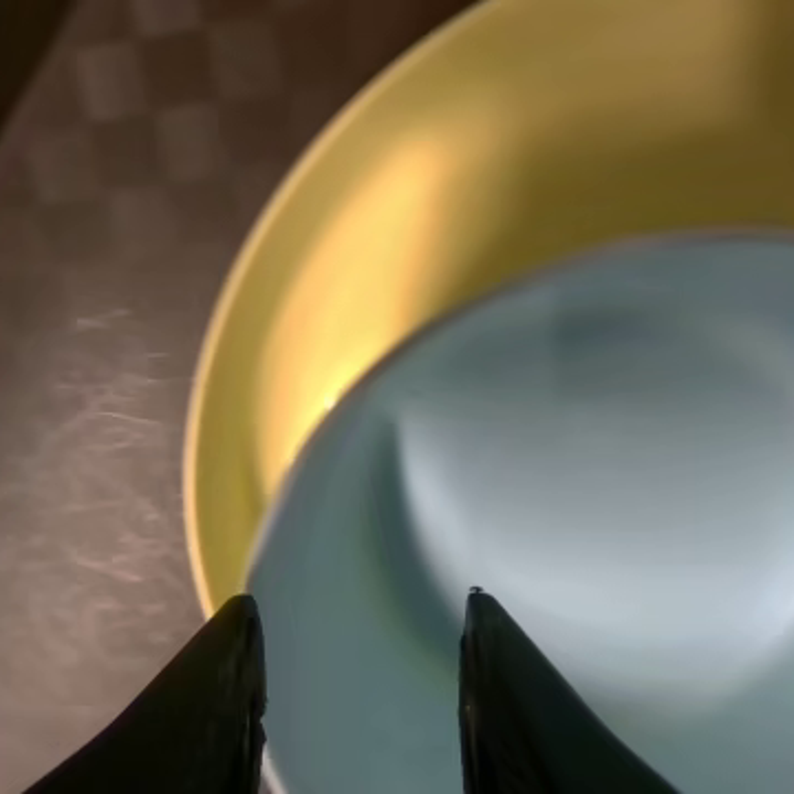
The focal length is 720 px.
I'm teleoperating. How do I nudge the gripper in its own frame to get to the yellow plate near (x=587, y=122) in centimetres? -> 4.1 centimeters to the right, 6.2 centimeters up, 6.2 centimeters forward
